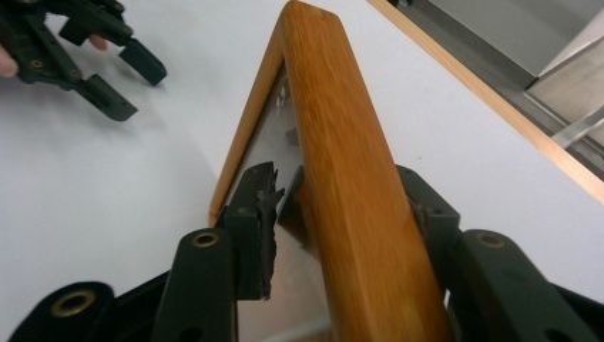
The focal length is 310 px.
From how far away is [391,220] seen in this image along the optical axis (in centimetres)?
7.1

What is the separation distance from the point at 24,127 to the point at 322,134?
0.296 metres

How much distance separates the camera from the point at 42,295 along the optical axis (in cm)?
19.7

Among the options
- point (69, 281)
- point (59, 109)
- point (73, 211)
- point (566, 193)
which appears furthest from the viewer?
point (566, 193)

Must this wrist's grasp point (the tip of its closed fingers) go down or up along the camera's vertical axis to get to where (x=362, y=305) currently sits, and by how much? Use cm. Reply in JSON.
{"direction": "down", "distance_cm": 1.9}

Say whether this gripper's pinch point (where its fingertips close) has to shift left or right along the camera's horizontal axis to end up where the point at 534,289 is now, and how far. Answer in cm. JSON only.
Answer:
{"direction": "right", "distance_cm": 3.3}

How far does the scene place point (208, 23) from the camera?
36.0 centimetres

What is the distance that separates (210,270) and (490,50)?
71.85 inches

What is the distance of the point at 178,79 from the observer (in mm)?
309

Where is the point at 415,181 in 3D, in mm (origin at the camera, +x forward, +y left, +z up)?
(88, -32, -3)

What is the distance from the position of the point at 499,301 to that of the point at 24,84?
375 millimetres

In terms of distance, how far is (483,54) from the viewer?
5.023 feet

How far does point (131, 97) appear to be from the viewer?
288 millimetres

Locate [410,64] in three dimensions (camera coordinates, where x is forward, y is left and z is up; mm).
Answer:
(376, -134, 129)

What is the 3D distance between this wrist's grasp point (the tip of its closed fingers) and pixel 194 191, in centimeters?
16.7

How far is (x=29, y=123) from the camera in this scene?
259mm

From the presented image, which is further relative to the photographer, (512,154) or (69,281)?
(512,154)

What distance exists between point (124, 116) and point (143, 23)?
0.512ft

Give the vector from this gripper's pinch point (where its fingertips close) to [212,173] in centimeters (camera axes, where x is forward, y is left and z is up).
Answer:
(14.8, 8.3, 0.4)

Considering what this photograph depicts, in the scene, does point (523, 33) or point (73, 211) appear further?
point (523, 33)

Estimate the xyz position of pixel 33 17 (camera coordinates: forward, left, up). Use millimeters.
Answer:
(215, 187, 107)

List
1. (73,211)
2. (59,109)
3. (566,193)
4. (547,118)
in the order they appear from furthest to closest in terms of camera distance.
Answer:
(547,118) → (566,193) → (59,109) → (73,211)

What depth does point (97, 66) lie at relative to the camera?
301 millimetres

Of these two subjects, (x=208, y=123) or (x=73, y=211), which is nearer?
(x=73, y=211)

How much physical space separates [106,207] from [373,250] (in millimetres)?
233

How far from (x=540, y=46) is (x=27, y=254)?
70.92 inches

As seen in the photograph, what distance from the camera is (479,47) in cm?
153.2
